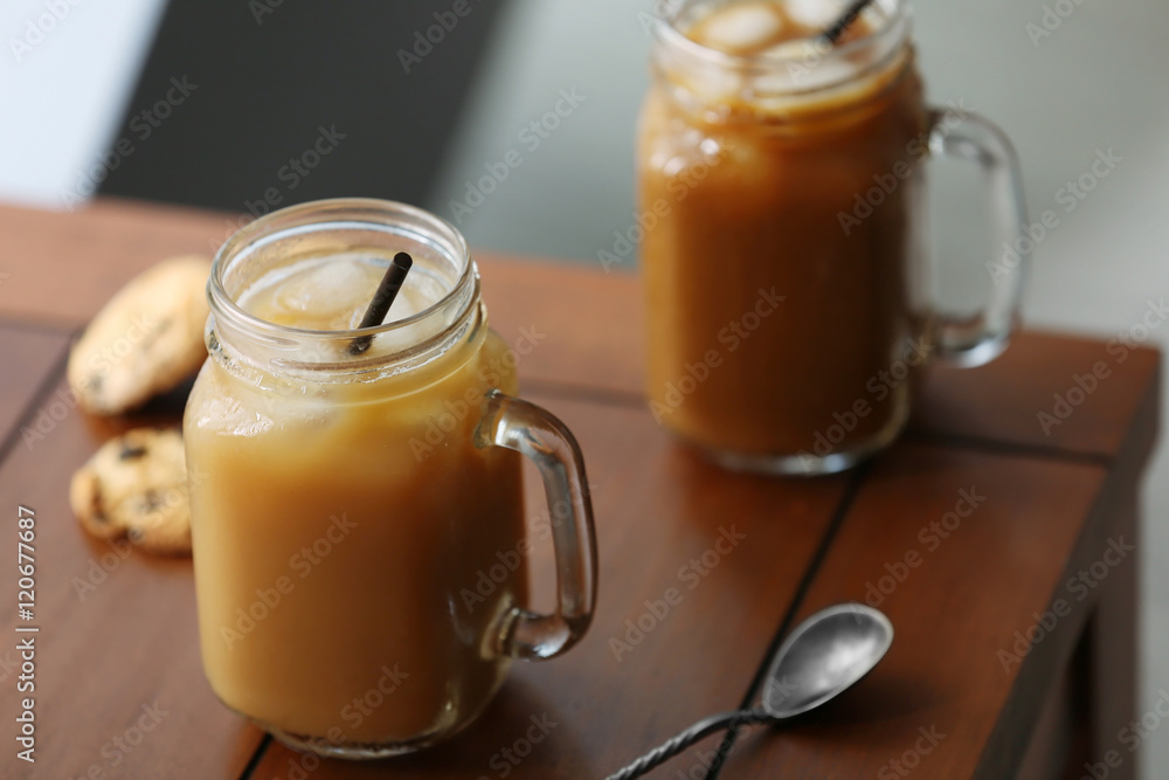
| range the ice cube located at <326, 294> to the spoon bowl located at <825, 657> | 168 millimeters |
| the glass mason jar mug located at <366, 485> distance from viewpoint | 558 millimeters |
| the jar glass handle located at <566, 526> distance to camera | 587 millimeters |
